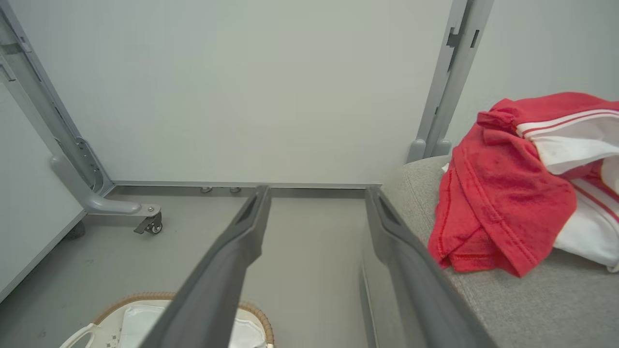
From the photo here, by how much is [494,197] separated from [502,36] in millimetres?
492

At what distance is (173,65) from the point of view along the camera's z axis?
549mm

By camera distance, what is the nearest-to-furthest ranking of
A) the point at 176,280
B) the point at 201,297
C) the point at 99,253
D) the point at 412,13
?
the point at 201,297
the point at 412,13
the point at 176,280
the point at 99,253

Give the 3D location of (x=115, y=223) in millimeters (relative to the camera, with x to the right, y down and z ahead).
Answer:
(-606, 156, 723)

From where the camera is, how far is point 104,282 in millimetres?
566

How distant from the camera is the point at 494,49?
1.673 feet

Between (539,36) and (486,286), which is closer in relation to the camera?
(486,286)

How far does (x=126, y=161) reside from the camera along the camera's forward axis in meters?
0.714

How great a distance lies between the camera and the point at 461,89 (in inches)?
22.23

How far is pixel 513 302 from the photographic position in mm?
192

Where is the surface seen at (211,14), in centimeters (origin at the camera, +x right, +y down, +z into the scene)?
(-20.6, -33.4, 48.7)

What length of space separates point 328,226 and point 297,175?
0.180 metres

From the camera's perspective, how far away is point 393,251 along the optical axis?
0.077 metres

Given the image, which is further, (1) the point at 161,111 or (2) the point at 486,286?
(1) the point at 161,111

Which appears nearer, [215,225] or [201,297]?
[201,297]

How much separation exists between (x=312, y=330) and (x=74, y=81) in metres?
0.827

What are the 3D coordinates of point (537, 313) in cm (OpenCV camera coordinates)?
(18.5, 11.3, 18.0)

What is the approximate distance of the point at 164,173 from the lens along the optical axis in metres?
0.736

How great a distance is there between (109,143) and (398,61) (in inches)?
32.24

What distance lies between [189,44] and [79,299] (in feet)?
2.137

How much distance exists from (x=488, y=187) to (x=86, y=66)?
835mm

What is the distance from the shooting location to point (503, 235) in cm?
20.1

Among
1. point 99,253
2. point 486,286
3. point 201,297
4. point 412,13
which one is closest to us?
point 201,297
